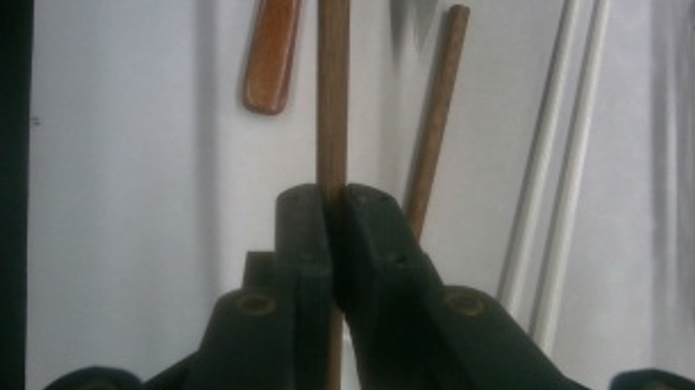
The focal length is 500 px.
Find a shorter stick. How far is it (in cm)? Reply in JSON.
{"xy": [437, 103], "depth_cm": 18.7}
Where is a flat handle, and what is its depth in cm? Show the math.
Pixel: (278, 14)
Edges: (258, 12), (296, 18)
Size in the image = √((296 - 258)² + (18 - 12)²) = 38 px
Physical size ≈ 1.3 cm
Distance from the camera = focal length · physical size / size in the image = 500 · 1.3 / 38 = 17.1 cm
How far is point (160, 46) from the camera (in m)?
0.17
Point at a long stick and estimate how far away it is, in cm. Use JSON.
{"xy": [330, 55], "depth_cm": 8.9}
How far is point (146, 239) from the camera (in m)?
0.17
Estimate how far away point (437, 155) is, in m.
0.19
